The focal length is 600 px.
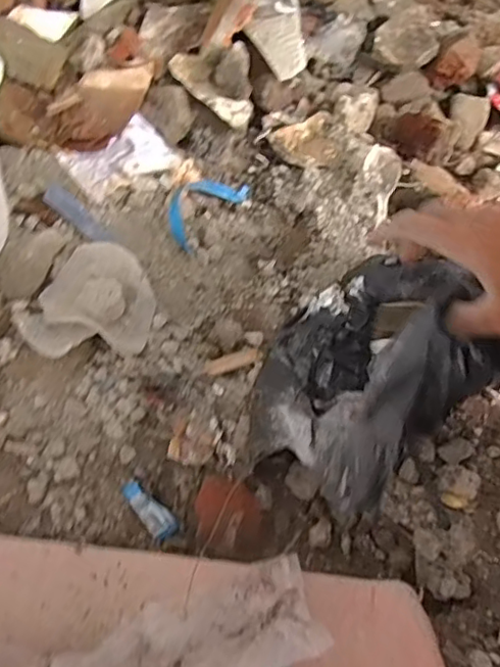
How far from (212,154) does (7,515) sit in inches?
16.23

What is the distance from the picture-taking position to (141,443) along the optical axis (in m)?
0.503

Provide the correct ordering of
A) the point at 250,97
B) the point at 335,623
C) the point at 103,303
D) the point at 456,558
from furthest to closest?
the point at 250,97 → the point at 103,303 → the point at 456,558 → the point at 335,623

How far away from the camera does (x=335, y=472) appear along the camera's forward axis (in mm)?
411

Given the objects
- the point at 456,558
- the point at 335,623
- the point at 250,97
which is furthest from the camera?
the point at 250,97

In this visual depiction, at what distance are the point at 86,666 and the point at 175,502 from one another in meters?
0.140

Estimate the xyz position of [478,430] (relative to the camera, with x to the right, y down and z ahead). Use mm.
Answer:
(192, 81, 522)

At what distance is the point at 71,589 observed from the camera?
1.426 feet

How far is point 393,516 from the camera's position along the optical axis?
0.492 meters

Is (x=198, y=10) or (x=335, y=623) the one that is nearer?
(x=335, y=623)

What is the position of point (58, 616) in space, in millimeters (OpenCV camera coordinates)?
(-133, 195, 430)

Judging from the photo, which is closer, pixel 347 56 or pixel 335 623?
pixel 335 623

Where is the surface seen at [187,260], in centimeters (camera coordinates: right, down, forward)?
(-6.2, -7.1, 58.4)

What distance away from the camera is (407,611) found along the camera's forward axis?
0.396 meters

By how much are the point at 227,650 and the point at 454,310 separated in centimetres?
26.7

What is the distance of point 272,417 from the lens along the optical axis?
18.93 inches

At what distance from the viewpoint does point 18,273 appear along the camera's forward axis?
535mm

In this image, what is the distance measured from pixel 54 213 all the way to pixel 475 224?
1.212 ft

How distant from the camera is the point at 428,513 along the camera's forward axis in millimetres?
487

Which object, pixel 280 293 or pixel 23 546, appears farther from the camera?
pixel 280 293

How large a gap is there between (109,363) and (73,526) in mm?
136

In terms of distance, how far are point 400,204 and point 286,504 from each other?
0.317 meters

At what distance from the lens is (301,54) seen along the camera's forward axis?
61.8 centimetres
